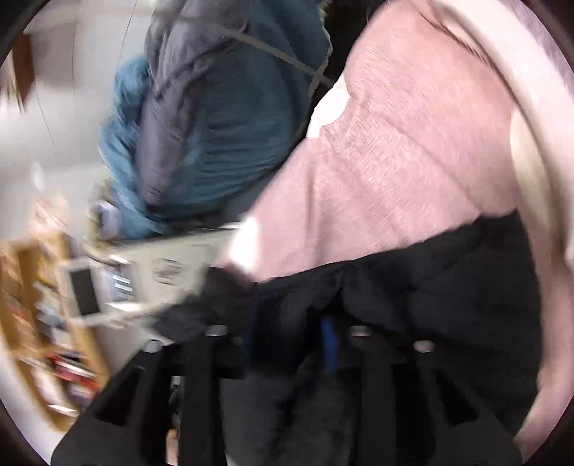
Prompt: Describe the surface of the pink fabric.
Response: It looks soft and slightly mottled, with wrinkles and a few pale patches.

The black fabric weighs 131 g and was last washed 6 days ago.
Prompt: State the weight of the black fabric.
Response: 131 g

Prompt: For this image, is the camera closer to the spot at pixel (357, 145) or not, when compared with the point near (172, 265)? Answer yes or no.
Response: yes

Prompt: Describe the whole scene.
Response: A wrist or gripper camera looks closely at a pile of soft fabric in pink, black and blue. Dark gripper parts are visible along the bottom edge. On the left, the background is a blurry room with pale surfaces and brownish, shelf-like shapes.

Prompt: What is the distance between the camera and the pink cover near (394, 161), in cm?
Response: ~11.8 cm

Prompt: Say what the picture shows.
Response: It shows a close view of crumpled pink, black and blue fabrics with a dark gripper at the bottom and a blurred room on the left.

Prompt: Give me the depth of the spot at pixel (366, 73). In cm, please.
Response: ~11.3 cm

